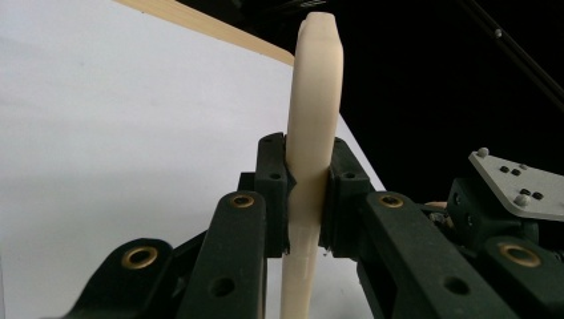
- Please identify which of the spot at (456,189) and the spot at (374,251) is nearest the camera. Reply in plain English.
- It's the spot at (374,251).
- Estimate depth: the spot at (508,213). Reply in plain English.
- Approximately 0.186 metres.
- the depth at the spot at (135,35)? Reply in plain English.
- I'd say 0.311 metres.
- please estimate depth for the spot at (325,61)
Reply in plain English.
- I'd say 0.078 metres.
